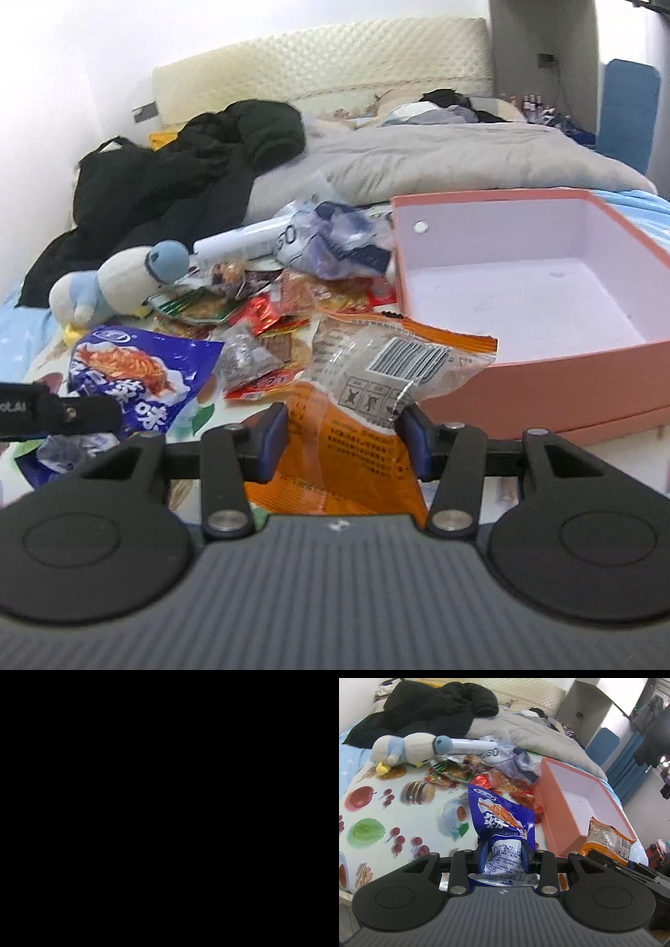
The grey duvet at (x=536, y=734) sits 84 cm from the camera.
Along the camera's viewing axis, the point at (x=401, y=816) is 31 cm out.
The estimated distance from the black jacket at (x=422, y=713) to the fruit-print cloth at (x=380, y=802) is 43 cm.
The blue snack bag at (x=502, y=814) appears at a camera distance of 16 cm.
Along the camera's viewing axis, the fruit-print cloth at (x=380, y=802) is 31 cm out.
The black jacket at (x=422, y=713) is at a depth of 49 cm.
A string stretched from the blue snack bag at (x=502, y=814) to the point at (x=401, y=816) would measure 29 cm.
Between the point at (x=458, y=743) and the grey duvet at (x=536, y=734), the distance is 52 cm.
